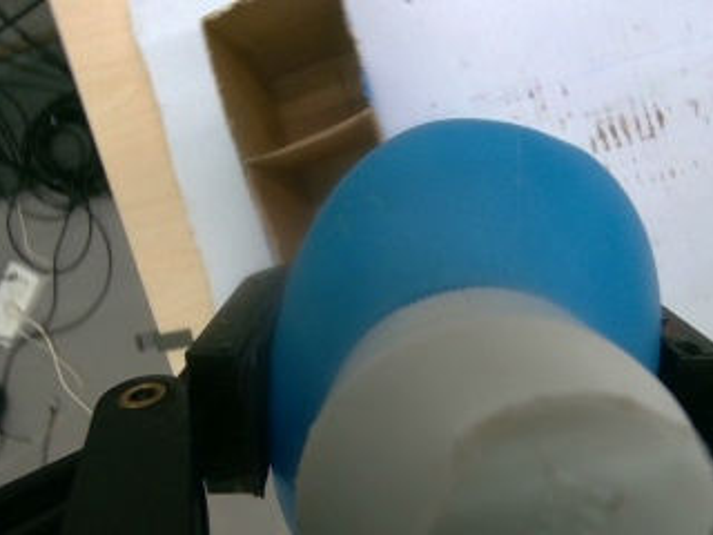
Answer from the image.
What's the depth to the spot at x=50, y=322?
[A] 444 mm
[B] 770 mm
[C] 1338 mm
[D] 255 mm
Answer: [C]
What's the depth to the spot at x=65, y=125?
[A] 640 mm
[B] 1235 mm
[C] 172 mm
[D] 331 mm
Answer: [B]
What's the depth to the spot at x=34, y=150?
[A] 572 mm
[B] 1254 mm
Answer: [B]
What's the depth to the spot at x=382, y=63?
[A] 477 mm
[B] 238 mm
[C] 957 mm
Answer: [A]
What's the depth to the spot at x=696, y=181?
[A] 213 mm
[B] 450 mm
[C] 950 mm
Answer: [B]
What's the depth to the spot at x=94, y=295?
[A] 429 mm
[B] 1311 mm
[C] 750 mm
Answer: [B]
